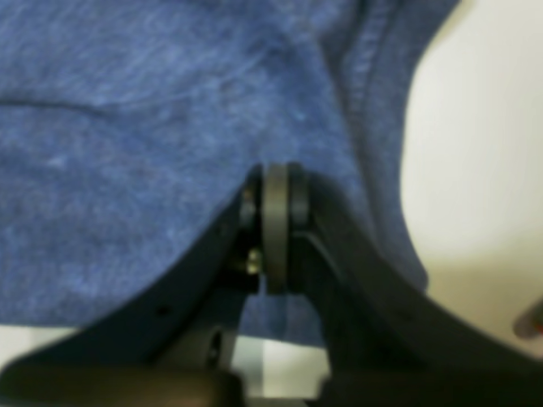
Order the spot at [189, 130] and the spot at [326, 216] by distance to the camera: which is closest? Answer: It looks like the spot at [326, 216] is nearer.
Tell me the distance from the camera to the spot at [173, 295]. A rough figure will do. Answer: Roughly 63 mm from the viewpoint.
How far into the scene is the spot at [506, 324], counting from the camera? A rough figure will do. Answer: Estimated at 145 mm.
The spot at [542, 40] — depth? A rough figure will do. Answer: Around 118 mm.
Is the spot at [155, 347] nearer than 120 mm to the camera or not? True or false? Answer: True
The spot at [53, 260] is less than 220 mm from camera, true? True or false? Answer: True
Judging from the image, how far is the spot at [53, 260] from the spot at [506, 324]? A rough figure will do. Answer: Straight line: 213 mm.
